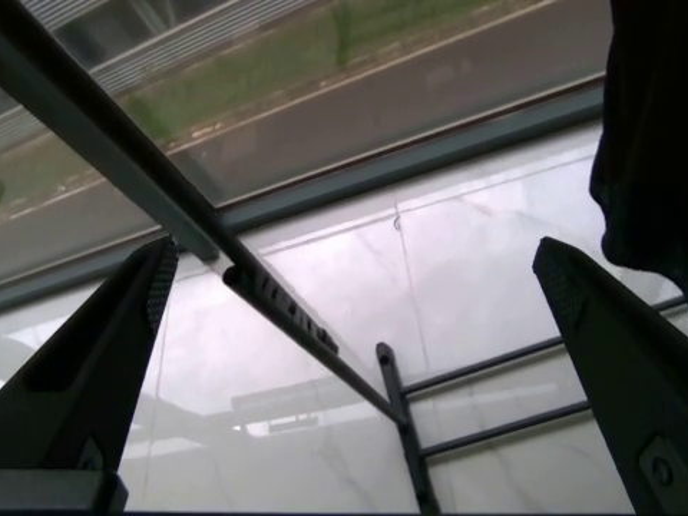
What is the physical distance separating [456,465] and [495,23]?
1.017 m

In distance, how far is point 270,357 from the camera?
126.5 cm

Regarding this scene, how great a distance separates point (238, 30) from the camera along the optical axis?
103.7cm

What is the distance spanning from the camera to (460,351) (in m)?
1.119

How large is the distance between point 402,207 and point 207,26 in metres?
0.705

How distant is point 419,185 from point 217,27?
70.3 cm

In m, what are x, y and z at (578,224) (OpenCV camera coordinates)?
(0.575, -0.083, 1.185)

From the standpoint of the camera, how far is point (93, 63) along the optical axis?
3.394 feet

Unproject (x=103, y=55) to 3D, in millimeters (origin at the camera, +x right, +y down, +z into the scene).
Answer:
(-554, -468, 1028)

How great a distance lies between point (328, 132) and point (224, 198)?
41.7cm

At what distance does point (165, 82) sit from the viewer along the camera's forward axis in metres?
1.114

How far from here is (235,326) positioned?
135.4 centimetres

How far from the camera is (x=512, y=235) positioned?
122.9 cm

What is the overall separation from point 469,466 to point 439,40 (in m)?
0.981

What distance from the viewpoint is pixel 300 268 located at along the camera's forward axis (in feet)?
4.580

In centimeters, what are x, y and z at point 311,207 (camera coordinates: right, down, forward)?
(-11.0, -16.3, 149.5)

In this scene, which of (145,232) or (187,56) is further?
(145,232)

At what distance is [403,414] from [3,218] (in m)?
1.347

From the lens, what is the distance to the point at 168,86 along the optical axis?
112.3cm
